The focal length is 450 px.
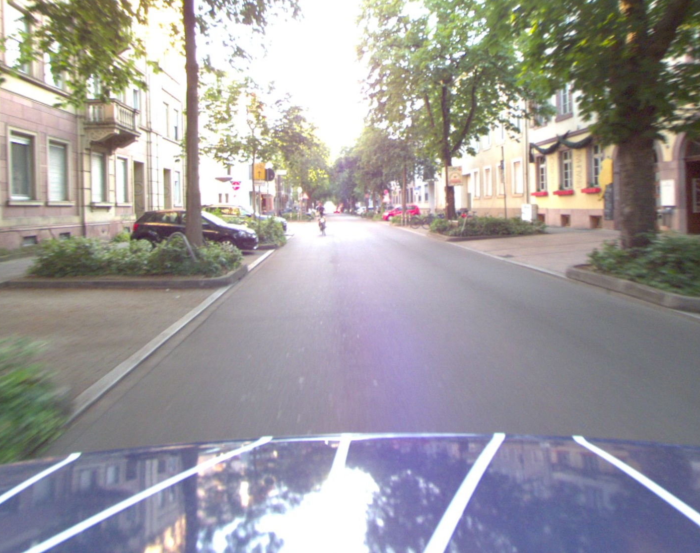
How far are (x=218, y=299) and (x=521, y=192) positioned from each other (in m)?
22.6

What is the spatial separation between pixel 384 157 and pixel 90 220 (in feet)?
62.8

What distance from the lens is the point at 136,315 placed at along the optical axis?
23.9 ft

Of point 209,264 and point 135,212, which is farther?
point 135,212

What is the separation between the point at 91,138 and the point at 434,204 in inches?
1553

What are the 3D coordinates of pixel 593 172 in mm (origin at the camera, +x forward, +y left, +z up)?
(19098, -10489, 4501)

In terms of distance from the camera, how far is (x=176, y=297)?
861 centimetres

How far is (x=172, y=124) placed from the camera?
2376 cm

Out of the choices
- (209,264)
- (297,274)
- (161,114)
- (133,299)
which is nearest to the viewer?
(133,299)

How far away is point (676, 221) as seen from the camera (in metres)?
14.6

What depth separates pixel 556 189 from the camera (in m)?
22.0

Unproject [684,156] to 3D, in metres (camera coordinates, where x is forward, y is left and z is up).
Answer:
(14.13, -10.73, 3.88)

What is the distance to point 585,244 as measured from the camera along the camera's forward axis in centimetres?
1462

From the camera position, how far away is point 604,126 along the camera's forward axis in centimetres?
746

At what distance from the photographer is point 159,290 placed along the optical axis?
8.65 metres

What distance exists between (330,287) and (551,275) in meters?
4.81

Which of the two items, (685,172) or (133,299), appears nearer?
(133,299)

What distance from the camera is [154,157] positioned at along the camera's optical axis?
21.1 meters

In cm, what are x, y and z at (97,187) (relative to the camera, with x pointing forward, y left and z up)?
(1627, 929, 331)

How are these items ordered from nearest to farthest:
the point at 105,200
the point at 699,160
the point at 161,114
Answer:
the point at 699,160
the point at 105,200
the point at 161,114

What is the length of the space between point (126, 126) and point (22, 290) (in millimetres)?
9624

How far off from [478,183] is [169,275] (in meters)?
29.2

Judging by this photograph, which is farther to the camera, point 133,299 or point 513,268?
point 513,268
